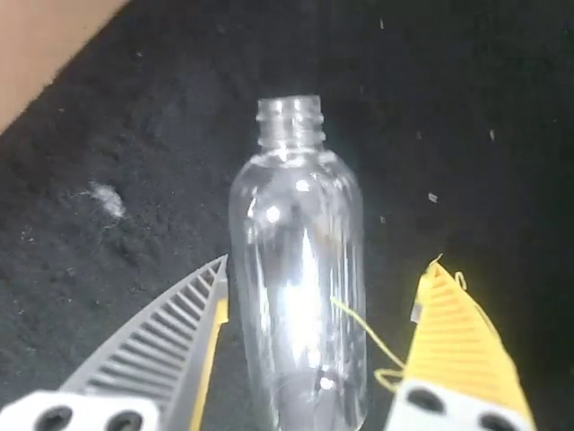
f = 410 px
* **the uncapped bottle at pixel (296, 198) distance from viewpoint:** 4 in
* **lens-to-pixel (236, 347) distance:** 7 in
* **farther from lens, pixel (433, 313) or pixel (92, 37):** pixel (92, 37)
* **front-most of pixel (424, 336), pixel (74, 288):** pixel (424, 336)
